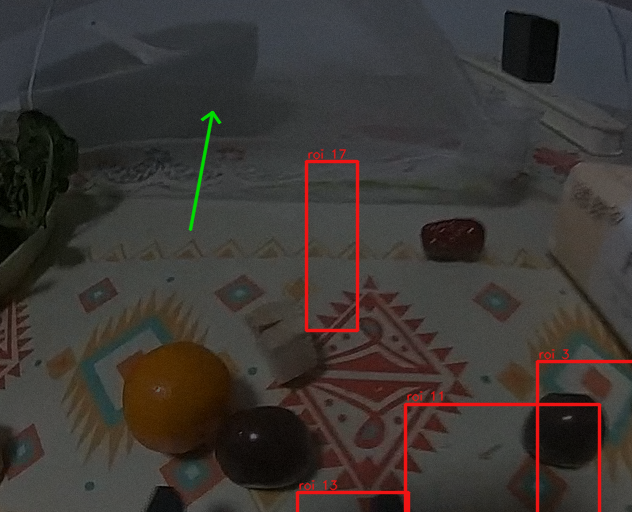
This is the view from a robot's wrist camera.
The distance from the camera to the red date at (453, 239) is 22 centimetres.
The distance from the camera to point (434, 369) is 17 centimetres.
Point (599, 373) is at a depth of 17 centimetres.
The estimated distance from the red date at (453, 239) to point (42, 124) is 22 centimetres.
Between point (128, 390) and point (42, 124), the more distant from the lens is point (42, 124).
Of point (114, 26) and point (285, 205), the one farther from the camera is point (114, 26).
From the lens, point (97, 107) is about 26 centimetres away.
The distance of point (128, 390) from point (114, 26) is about 35 centimetres.
